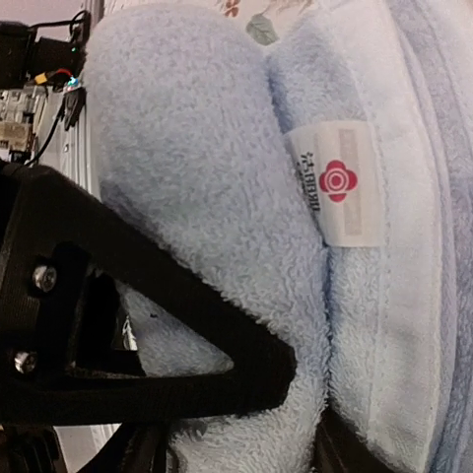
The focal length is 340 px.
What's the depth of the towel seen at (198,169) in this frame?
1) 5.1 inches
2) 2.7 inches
2
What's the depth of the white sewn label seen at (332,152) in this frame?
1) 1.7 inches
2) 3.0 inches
2
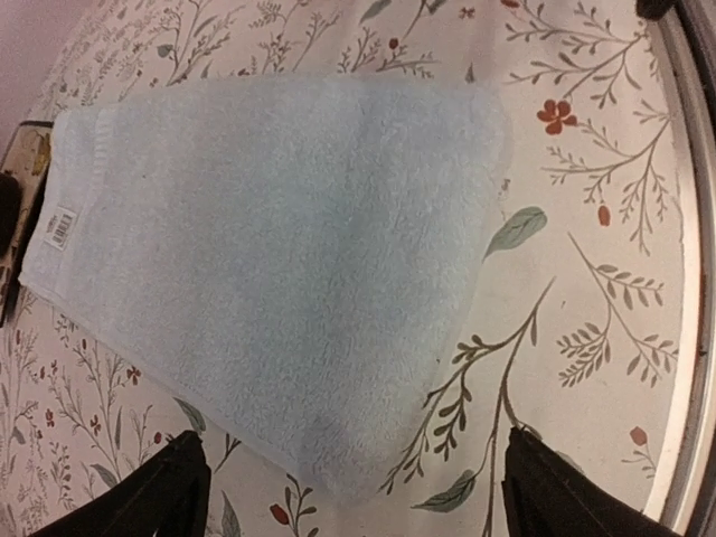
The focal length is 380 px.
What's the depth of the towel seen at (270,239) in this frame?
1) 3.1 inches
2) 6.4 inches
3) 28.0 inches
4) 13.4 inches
2
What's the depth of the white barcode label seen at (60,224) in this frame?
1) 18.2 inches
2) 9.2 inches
2
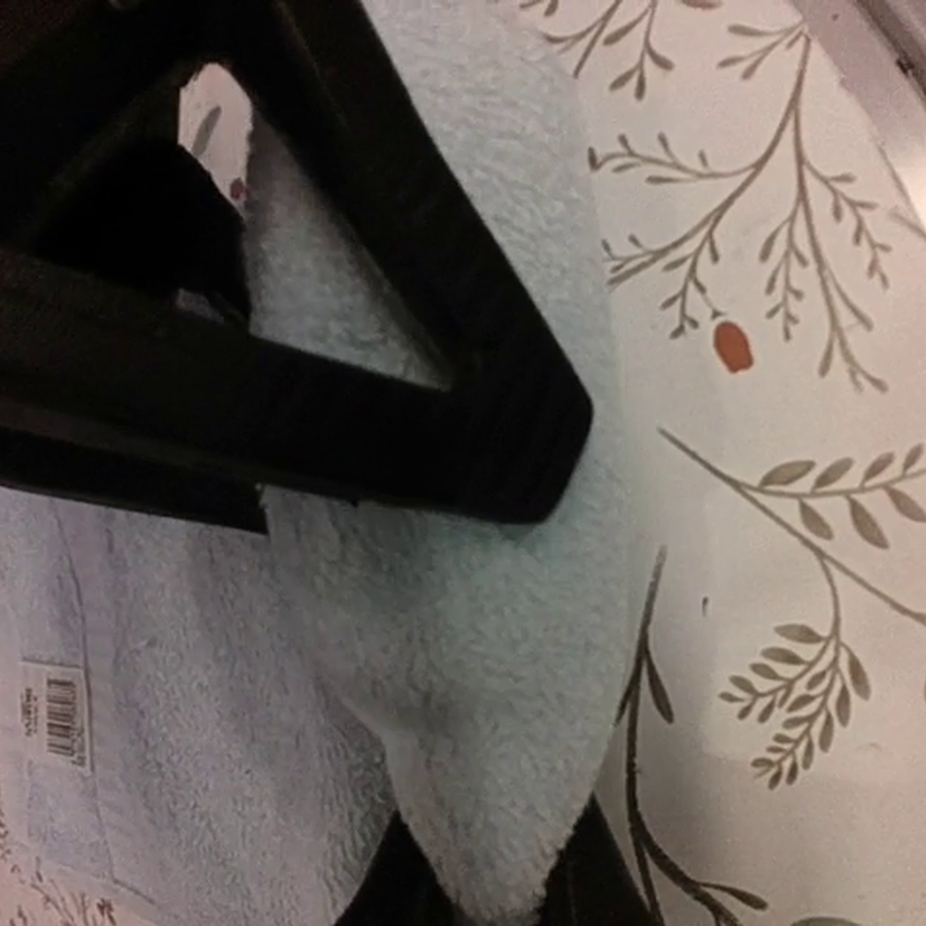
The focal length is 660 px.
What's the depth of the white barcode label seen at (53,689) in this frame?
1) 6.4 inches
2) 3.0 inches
1
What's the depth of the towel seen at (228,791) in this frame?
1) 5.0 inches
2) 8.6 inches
1
